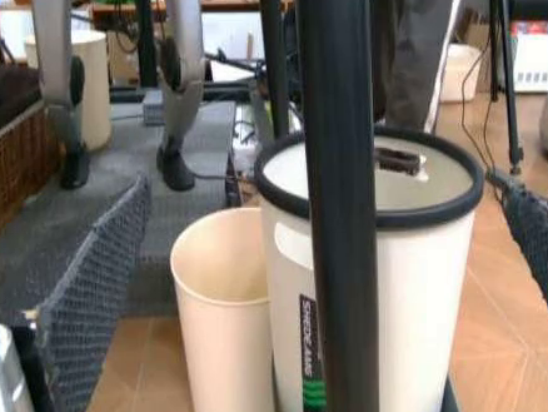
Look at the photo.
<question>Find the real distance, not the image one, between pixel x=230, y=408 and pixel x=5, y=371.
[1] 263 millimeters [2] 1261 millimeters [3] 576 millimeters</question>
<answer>3</answer>
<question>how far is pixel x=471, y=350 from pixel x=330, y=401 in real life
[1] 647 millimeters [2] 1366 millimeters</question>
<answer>1</answer>
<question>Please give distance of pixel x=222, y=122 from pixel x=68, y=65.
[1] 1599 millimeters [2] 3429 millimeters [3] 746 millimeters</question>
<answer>3</answer>
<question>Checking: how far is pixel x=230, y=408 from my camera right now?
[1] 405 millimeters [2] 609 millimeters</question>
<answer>2</answer>
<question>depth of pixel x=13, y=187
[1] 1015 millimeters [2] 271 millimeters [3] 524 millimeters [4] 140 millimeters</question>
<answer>1</answer>
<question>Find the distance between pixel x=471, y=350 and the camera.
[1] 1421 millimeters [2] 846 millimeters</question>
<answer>2</answer>
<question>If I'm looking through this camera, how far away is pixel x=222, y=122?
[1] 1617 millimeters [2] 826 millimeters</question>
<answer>1</answer>
